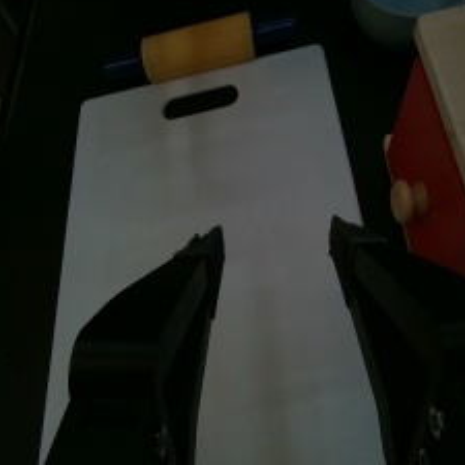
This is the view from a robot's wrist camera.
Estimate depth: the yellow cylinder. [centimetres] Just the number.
31.7
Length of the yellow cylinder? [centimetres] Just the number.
10.9
